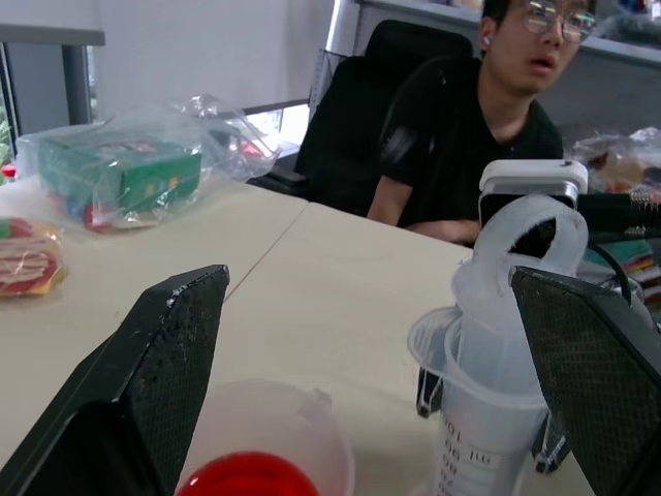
Input: How long would a straight line from point column 450, row 225 to the black shirt seen at column 465, row 133 be in mm? Format: JSON
Output: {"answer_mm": 208}
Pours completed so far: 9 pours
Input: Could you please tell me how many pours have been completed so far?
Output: 9 pours
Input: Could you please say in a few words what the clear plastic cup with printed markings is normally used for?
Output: Measuring liquids
Input: Camera-to-point column 18, row 318 range in mm? Format: JSON
Output: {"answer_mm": 362}
Input: How far back from the lens is point column 203, row 168 in mm? Format: JSON
Output: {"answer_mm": 638}
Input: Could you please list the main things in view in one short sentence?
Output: There is a table with plastic cups, a green box in a clear bag, a packaged item, a black chair and a seated person wearing glasses.
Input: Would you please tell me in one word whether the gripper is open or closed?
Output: Open
Input: How far from the camera would you say the black shirt seen at column 465, row 133 is in mm? Format: JSON
Output: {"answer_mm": 907}
